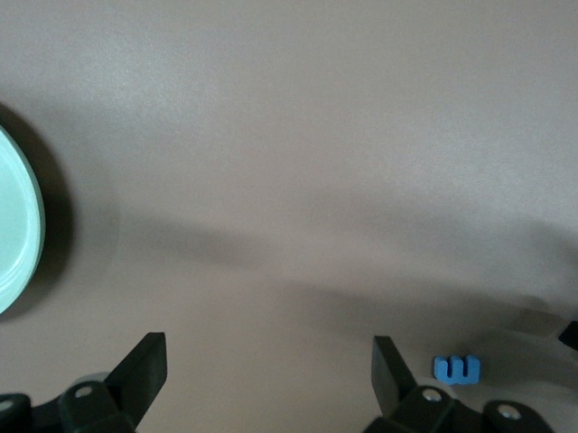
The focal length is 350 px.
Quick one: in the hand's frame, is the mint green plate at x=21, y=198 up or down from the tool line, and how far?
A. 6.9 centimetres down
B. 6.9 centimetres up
B
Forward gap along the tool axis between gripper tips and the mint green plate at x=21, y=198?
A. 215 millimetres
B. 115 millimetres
B
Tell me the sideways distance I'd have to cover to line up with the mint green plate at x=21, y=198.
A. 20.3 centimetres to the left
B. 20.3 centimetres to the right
A
